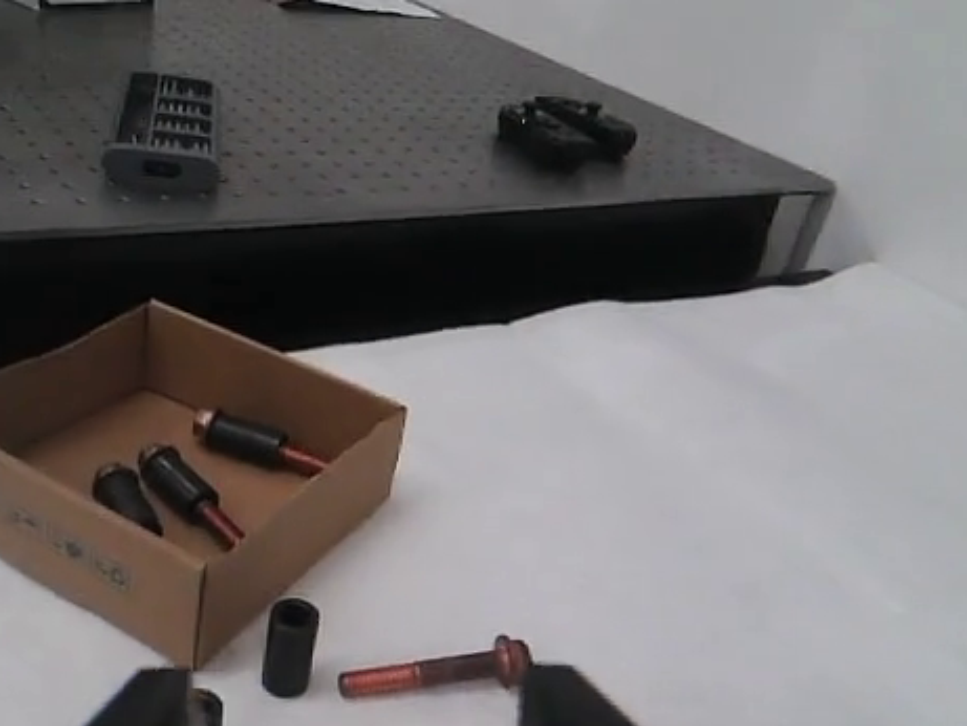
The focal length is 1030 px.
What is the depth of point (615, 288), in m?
0.785
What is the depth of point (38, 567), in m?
0.399
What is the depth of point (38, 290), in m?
0.546
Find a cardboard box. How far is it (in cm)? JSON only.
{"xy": [49, 527], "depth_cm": 38.5}
